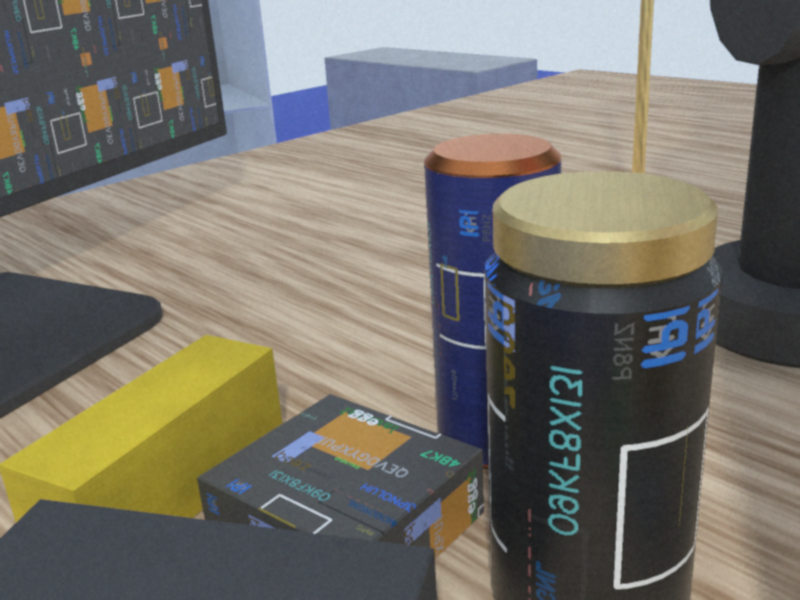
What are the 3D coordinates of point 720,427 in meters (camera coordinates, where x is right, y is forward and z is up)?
(0.144, 0.382, -0.057)

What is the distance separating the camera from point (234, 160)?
89.8cm

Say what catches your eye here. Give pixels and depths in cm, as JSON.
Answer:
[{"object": "jar", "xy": [599, 384], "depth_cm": 22.3}, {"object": "block", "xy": [154, 434], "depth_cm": 31.7}]

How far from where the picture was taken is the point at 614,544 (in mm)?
243

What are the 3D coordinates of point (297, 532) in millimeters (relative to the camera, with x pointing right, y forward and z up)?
(-31, 255, -70)

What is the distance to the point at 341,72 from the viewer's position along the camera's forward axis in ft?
11.213

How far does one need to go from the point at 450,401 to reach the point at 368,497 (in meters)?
0.070

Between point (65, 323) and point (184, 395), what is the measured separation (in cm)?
20.4

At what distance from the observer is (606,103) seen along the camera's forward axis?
41.48 inches

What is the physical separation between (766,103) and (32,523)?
36.8 centimetres

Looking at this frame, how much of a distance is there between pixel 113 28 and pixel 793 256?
438 mm

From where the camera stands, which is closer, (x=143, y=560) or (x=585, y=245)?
(x=585, y=245)

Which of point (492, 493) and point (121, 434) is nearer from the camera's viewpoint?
point (492, 493)

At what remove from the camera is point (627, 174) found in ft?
0.842

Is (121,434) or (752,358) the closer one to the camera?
(121,434)

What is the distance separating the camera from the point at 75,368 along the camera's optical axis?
0.465 m

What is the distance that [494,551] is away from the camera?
0.912 feet

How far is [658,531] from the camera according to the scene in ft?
0.802
